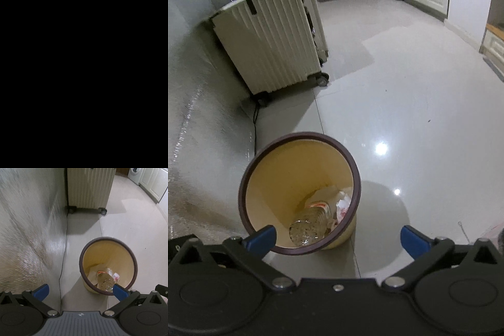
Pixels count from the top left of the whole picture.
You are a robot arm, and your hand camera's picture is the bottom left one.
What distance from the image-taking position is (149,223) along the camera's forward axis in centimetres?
93.8

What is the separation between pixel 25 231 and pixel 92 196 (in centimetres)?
73.2

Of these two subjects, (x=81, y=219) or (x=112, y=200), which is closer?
(x=81, y=219)

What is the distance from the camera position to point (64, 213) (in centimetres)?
64.3

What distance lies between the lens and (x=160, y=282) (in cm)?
60.1

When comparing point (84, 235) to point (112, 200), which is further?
point (112, 200)

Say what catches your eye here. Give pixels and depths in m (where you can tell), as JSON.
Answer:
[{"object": "red-printed wrapper", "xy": [116, 276], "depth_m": 0.474}, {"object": "black cable", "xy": [63, 258]}, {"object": "clear plastic bottle", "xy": [105, 280]}, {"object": "silvery wall", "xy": [10, 232], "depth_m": 0.105}]

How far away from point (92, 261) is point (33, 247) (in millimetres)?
389

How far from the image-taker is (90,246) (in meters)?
0.409

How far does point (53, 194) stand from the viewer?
31.4 centimetres

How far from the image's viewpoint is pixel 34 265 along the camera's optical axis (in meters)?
0.201

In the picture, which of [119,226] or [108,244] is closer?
[108,244]

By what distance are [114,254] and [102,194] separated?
0.536 metres

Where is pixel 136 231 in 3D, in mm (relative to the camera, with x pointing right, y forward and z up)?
(515, 831, 212)

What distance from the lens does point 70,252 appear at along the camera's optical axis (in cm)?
66.8

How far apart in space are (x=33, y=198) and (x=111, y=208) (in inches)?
37.94

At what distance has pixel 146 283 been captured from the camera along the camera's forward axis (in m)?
0.594

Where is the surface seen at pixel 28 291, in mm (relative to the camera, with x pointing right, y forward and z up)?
(-60, 85, -41)
